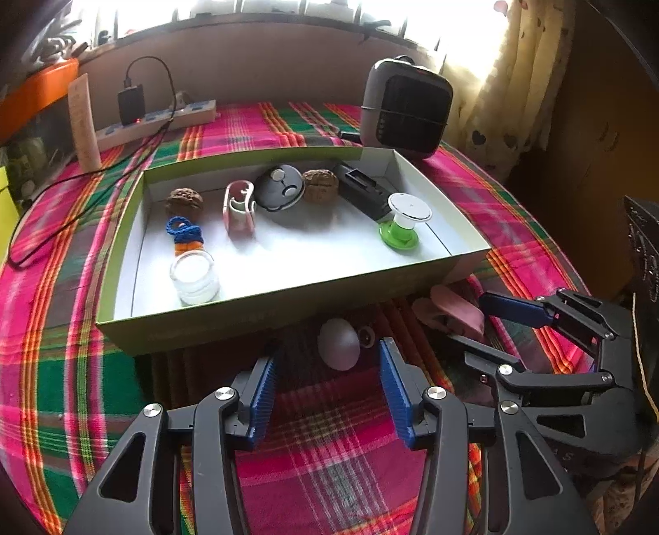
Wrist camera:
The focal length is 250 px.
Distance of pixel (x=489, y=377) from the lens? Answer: 10.5 cm
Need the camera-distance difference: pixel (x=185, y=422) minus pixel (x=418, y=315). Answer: -9.0 cm
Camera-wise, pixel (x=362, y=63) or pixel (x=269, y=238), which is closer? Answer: pixel (x=269, y=238)
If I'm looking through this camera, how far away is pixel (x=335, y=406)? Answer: 11.5 cm
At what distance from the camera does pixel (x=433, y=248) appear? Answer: 19.7 cm
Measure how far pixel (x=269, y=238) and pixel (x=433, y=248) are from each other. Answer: 13.0 cm
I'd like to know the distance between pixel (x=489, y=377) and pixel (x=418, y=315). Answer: 6.2 cm
